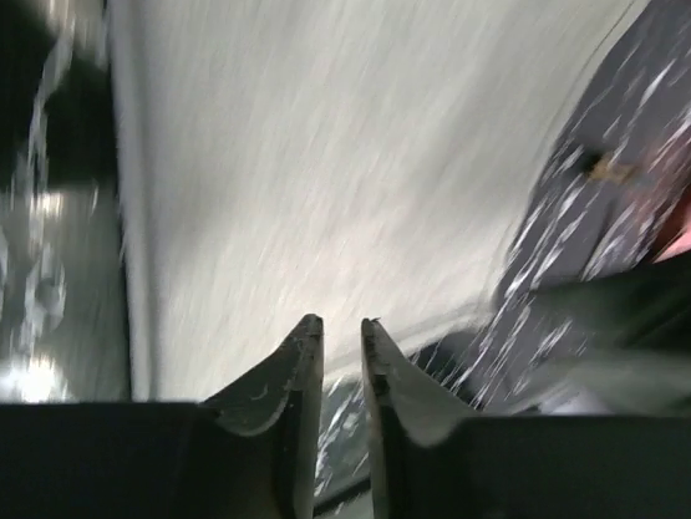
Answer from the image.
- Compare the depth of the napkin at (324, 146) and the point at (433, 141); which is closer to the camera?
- I'd say the napkin at (324, 146).
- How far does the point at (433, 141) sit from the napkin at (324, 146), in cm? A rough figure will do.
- Looks like 7 cm.
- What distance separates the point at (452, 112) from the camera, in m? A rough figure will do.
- It's about 0.23 m away.
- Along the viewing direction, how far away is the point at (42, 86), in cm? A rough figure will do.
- It's 13 cm away.
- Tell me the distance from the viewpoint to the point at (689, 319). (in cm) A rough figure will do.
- 23 cm, roughly.
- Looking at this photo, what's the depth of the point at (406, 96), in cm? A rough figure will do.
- The camera is 21 cm from the point at (406, 96).
